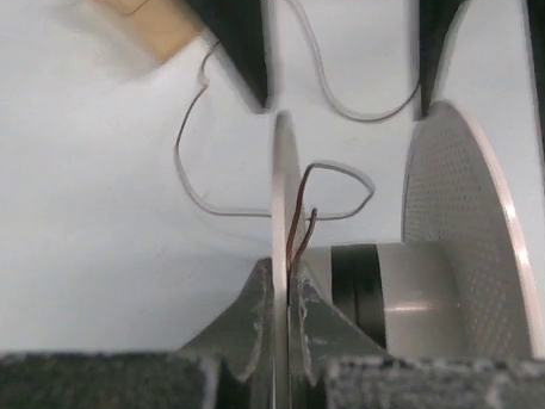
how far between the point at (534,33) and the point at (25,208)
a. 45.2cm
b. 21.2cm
a. 45.2cm
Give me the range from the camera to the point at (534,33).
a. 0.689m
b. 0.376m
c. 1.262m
b. 0.376m
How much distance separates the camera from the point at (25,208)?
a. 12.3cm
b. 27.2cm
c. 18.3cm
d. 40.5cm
d. 40.5cm
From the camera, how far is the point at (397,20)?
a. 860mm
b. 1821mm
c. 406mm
c. 406mm
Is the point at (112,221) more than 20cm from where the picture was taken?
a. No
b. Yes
b. Yes
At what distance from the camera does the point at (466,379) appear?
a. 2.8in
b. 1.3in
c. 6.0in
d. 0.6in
b. 1.3in
